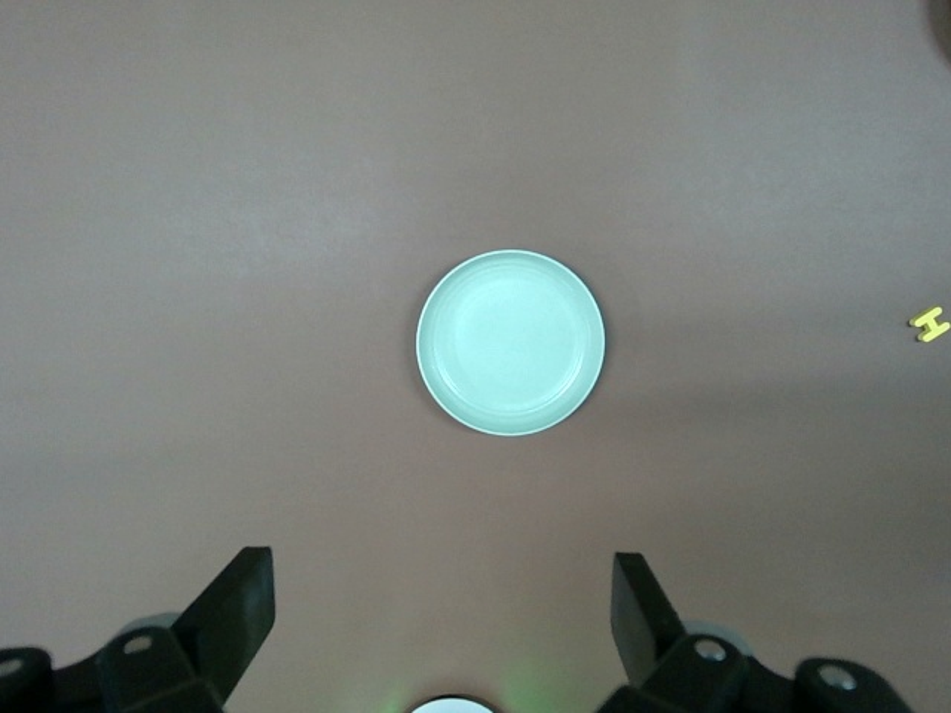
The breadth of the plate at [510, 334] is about 20 centimetres.
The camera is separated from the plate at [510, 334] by 63 centimetres.
